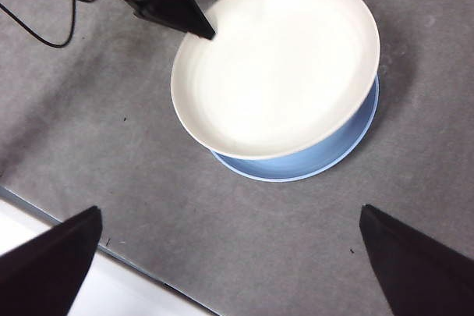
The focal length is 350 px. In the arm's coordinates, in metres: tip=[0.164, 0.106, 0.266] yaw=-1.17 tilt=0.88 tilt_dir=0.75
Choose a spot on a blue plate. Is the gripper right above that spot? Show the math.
Blue plate: at (287, 168)
Where the gripper would land: (329, 268)
Offset right in the image ≈ -0.030 m
Offset up in the image ≈ 0.096 m
Image right, in the arm's axes = (cos(yaw), sin(yaw)) = (cos(-1.17), sin(-1.17)) = (0.390, -0.921)
Image up, in the arm's axes = (-sin(yaw), cos(yaw)) = (0.921, 0.390)
Move = offset right · image right + offset up · image up = -0.030 · (0.390, -0.921) + 0.096 · (0.921, 0.390) = (0.077, 0.065) m
Target = tip + move = (0.164, 0.106) + (0.077, 0.065) = (0.241, 0.171) m
Distance to move = √(0.077² + 0.065²) = 0.101 m
Lined up (within 0.02 m)? 0.101 ≥ 0.02, so no
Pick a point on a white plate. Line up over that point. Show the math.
White plate: at (279, 63)
Where the gripper would land: (329, 268)
Offset right in the image ≈ -0.022 m
Offset up in the image ≈ 0.197 m
Image right, in the arm's axes = (cos(yaw), sin(yaw)) = (cos(-1.17), sin(-1.17)) = (0.390, -0.921)
Image up, in the arm's axes = (-sin(yaw), cos(yaw)) = (0.921, 0.390)
Move = offset right · image right + offset up · image up = -0.022 · (0.390, -0.921) + 0.197 · (0.921, 0.390) = (0.173, 0.097) m
Target = tip + move = (0.164, 0.106) + (0.173, 0.097) = (0.337, 0.203) m
Distance to move = √(0.173² + 0.097²) = 0.198 m
Already lined up (within 0.02 m)? 0.198 ≥ 0.02, so no
